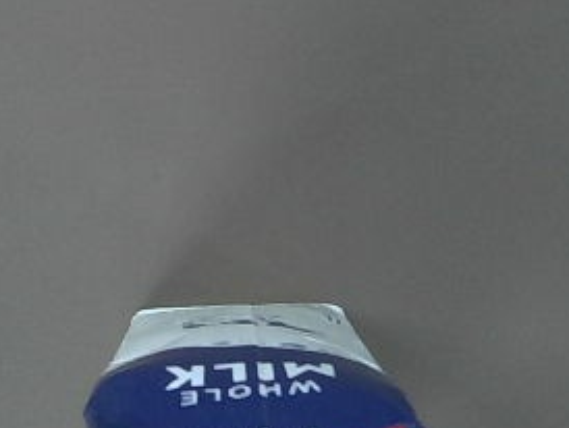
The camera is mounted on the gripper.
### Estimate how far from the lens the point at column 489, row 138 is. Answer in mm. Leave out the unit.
350

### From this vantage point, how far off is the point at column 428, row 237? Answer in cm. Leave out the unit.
34.9

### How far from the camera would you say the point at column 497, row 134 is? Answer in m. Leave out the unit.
0.350

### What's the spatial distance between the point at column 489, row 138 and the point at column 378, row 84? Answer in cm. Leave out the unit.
4.3

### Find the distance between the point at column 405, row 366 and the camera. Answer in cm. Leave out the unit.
35.0

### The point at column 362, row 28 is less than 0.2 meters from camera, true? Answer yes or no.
No.

